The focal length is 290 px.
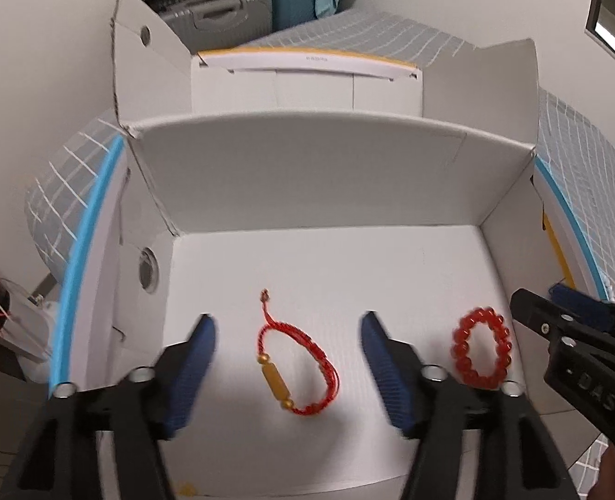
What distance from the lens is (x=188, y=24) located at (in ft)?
1.565

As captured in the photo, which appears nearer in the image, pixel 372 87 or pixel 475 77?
pixel 475 77

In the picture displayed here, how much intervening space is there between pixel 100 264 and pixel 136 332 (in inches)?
2.32

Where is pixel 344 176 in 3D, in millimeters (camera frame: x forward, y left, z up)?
(208, -28, 55)

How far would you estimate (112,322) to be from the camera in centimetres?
12.2

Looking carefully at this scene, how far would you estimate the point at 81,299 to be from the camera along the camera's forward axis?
0.308 feet

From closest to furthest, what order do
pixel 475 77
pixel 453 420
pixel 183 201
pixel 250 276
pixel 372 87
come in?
pixel 453 420 < pixel 183 201 < pixel 250 276 < pixel 475 77 < pixel 372 87

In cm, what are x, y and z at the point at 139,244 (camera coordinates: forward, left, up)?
(16.9, 11.3, 0.4)

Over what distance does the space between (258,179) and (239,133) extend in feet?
0.142

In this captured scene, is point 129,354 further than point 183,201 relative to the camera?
No

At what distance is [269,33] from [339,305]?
2.904ft

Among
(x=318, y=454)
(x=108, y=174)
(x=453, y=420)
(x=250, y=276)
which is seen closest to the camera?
(x=453, y=420)

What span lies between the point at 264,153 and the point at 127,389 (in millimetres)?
159

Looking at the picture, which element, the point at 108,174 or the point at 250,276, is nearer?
the point at 108,174

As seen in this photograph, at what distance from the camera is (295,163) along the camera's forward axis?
0.191m

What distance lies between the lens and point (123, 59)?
5.08 inches

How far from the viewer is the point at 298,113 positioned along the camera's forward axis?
0.515 feet

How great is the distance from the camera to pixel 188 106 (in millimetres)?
310

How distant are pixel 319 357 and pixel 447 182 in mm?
178

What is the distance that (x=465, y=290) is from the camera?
0.792 ft

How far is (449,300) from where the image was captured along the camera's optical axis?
0.234 metres

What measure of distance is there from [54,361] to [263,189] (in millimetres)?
177

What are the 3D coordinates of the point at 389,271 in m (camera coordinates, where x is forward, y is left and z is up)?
(0.244, -0.072, -0.019)
